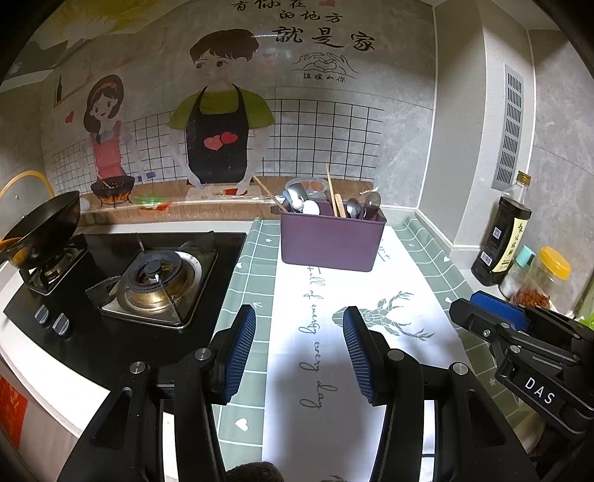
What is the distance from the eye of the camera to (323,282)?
406mm

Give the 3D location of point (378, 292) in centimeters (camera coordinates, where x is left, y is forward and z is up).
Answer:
(-14.3, 38.5, -7.5)

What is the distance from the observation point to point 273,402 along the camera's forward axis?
0.221 meters

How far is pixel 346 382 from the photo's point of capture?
24.5 cm

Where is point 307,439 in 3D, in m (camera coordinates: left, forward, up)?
(-0.010, 0.183, -0.203)

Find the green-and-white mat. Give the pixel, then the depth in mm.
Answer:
[371,293], 382 mm

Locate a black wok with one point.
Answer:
[41, 226]

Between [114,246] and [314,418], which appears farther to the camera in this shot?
[114,246]

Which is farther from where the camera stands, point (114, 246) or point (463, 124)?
point (114, 246)

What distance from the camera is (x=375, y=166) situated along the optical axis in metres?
0.529

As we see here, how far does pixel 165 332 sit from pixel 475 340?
494mm

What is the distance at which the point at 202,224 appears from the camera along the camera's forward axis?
0.570 meters

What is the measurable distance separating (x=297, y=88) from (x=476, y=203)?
46.8cm

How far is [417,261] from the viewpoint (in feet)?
1.536

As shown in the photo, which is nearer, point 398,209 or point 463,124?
point 463,124

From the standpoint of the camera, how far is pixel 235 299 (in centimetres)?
35.5

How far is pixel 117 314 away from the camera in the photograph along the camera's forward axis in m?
0.287

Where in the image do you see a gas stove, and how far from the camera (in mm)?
[156, 282], 327 mm

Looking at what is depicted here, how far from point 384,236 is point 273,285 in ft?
1.057

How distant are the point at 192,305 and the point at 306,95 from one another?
0.491 m

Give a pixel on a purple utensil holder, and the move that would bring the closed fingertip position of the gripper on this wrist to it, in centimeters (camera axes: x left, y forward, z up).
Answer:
(330, 241), offset (-5.9, 27.5, 5.1)

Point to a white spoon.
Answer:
(311, 208)
